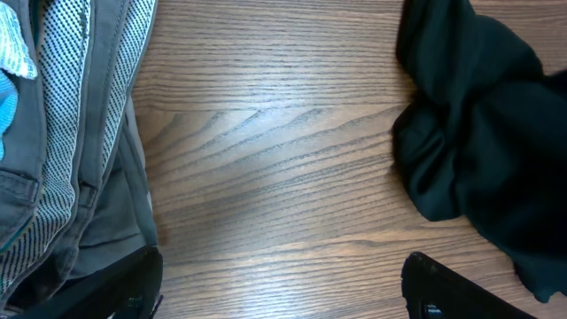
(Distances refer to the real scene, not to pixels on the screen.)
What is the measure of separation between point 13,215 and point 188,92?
129mm

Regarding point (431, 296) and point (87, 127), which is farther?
point (87, 127)

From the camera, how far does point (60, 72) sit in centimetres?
12.9

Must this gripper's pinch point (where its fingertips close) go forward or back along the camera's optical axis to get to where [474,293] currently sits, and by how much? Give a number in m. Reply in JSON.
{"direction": "back", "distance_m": 0.030}

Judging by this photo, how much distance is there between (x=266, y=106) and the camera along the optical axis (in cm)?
23.9

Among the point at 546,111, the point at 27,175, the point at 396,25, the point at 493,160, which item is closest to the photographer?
the point at 27,175

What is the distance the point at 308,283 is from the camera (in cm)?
26.7

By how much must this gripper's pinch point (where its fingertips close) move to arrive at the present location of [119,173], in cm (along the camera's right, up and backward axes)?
(-9.6, 2.6, -7.2)

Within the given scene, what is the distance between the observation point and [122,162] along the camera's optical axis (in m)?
0.170

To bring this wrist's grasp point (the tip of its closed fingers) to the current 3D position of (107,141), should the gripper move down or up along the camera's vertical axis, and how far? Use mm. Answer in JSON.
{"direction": "up", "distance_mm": 44}

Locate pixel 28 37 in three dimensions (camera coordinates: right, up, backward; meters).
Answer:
(-0.098, 0.047, -0.109)

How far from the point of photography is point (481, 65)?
23.6 cm

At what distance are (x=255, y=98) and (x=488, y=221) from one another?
0.748 feet

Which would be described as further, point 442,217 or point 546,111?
point 442,217

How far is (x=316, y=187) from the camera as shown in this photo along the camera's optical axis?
25.8cm

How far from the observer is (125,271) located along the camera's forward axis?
0.245 feet

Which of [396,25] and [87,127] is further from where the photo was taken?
[396,25]

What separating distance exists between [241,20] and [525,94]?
0.229m

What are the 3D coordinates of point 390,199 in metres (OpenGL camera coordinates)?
(0.102, -0.038, -0.278)

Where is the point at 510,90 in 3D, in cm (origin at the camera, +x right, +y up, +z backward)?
(18.3, 5.6, -23.1)

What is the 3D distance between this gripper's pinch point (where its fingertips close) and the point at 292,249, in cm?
17.0

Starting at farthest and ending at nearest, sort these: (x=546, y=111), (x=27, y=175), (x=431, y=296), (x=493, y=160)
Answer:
(x=493, y=160), (x=546, y=111), (x=27, y=175), (x=431, y=296)

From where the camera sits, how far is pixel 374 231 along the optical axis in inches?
10.93

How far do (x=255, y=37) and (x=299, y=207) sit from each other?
0.485 feet

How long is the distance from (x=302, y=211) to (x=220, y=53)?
0.149m

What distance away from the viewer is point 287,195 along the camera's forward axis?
25.2 centimetres

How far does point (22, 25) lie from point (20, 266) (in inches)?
4.33
